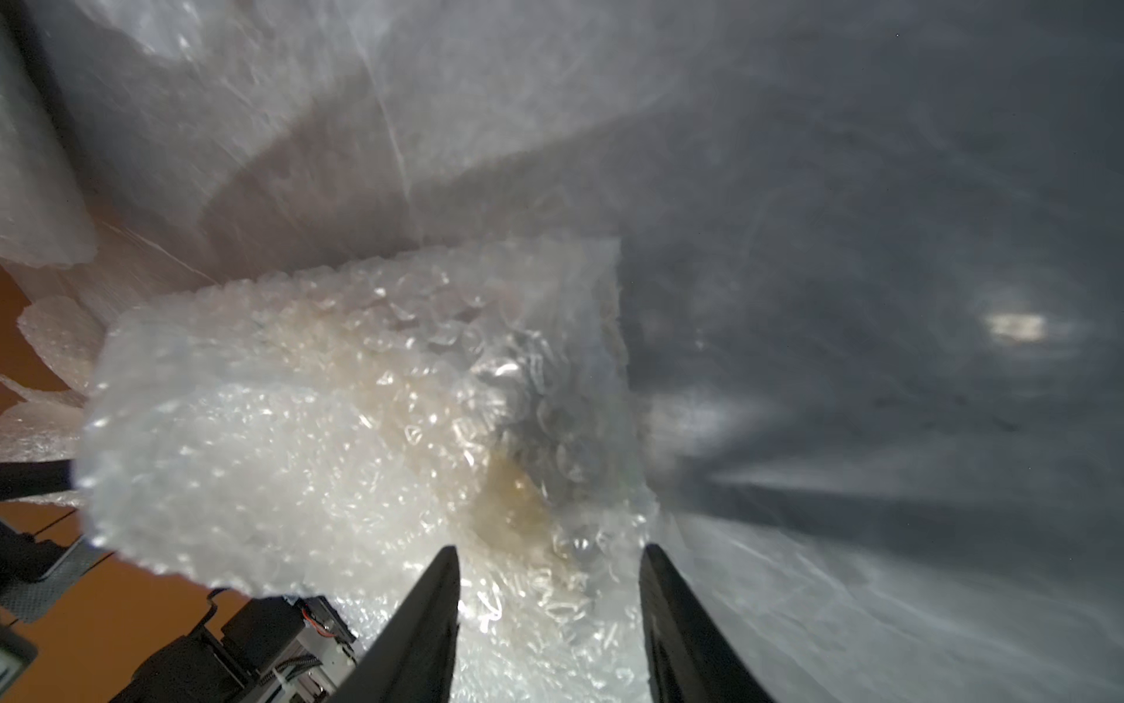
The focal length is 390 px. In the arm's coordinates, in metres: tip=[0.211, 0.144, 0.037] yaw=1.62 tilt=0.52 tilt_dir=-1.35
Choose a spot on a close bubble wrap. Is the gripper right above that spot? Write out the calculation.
Close bubble wrap: pixel (349, 460)
Spot straight below the gripper: (560, 556)
Gap right in the picture ~ -0.069 m
Gap up in the picture ~ 0.003 m
Picture right, in the arm's axes = (cos(yaw), sin(yaw)) = (cos(1.62), sin(1.62)) = (-0.049, 0.999)
Picture up, in the arm's axes = (-sin(yaw), cos(yaw)) = (-0.999, -0.049)
Move = gap right * picture right + gap up * picture up = -0.069 * (-0.049, 0.999) + 0.003 * (-0.999, -0.049) = (0.000, -0.069) m
Goal = tip + move = (0.211, 0.144) + (0.000, -0.069) = (0.211, 0.075) m
Distance to move = sqrt(0.000**2 + (-0.069)**2) = 0.069 m
Lined up (within 0.02 m)? 0.069 >= 0.02, so no
